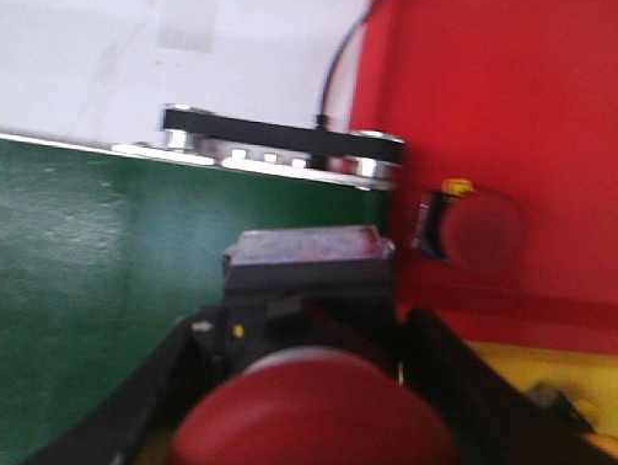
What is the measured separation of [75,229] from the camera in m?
0.268

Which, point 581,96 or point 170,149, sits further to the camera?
point 581,96

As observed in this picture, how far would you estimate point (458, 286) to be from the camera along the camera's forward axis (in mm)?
343

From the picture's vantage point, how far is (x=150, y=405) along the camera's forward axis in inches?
3.27

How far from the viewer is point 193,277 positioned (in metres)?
0.271

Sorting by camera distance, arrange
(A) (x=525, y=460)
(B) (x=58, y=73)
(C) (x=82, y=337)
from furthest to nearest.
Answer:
(B) (x=58, y=73)
(C) (x=82, y=337)
(A) (x=525, y=460)

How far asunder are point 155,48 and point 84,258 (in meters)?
0.131

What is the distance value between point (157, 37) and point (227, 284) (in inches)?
10.30

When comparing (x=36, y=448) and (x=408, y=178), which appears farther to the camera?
(x=408, y=178)

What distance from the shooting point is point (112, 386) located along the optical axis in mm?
273

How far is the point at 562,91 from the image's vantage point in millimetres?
340

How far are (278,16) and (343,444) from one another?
301mm

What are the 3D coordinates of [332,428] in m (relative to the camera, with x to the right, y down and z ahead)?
(0.003, 0.023, 0.072)

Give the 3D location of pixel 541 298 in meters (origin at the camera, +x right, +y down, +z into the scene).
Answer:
(0.129, 0.036, 0.344)

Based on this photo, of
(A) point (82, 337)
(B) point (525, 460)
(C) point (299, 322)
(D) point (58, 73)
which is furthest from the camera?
(D) point (58, 73)

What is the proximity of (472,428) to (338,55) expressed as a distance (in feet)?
0.925

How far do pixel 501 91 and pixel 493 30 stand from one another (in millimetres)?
35

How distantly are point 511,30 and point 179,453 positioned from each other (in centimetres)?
32.4

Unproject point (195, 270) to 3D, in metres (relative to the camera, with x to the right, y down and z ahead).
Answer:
(-0.051, 0.017, 0.271)

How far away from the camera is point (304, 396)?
0.074m

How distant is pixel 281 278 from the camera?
0.362ft

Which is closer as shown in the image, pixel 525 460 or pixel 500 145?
pixel 525 460

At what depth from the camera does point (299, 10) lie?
1.096 ft
